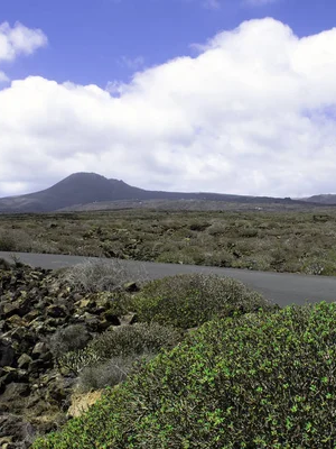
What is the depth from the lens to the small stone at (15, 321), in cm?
844.1
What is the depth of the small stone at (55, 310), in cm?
878.9
